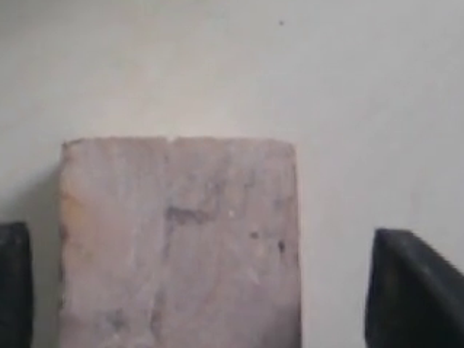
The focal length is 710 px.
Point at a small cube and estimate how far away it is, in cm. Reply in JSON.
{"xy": [182, 230], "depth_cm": 11.4}
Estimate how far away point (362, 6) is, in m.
0.164
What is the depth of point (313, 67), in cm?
16.1
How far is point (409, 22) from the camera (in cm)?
16.4
